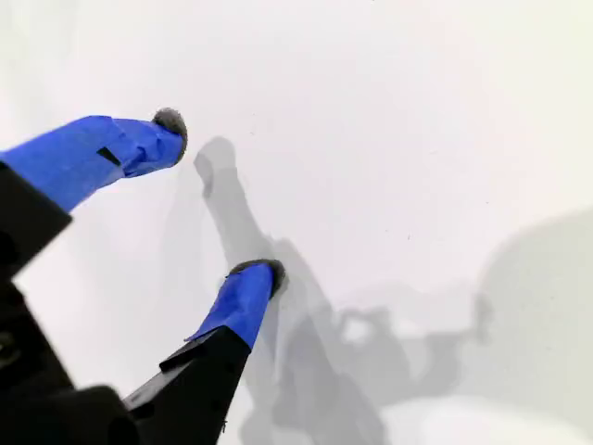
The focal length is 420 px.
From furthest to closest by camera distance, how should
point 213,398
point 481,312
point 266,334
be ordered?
point 266,334
point 481,312
point 213,398

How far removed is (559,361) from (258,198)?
0.108 meters

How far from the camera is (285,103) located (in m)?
0.149

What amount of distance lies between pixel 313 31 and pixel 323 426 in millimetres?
142

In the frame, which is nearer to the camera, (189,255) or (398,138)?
(398,138)

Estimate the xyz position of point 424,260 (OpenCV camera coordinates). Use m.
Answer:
(0.039, 0.012, 0.129)

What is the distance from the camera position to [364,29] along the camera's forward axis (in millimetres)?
131

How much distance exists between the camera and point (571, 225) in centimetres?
10.8

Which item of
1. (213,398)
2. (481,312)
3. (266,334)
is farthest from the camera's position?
(266,334)

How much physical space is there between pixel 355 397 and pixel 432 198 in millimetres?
76

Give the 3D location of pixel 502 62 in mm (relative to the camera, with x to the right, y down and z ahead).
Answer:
(55, -43, 113)

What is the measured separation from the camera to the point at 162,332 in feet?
0.642

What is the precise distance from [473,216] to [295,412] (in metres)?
0.102

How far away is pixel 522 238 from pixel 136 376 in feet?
0.599

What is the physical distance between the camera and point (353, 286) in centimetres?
14.3

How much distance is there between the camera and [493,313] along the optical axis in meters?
0.121

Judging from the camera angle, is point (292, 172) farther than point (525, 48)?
Yes

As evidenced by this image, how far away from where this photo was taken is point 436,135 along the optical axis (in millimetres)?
123

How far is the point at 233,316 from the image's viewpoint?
0.108 m

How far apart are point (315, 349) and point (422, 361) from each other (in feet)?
0.131

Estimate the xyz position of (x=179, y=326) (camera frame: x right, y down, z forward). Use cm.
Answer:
(-5.4, 4.7, 18.9)

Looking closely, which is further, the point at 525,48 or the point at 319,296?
the point at 319,296

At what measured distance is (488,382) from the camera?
12.4 cm
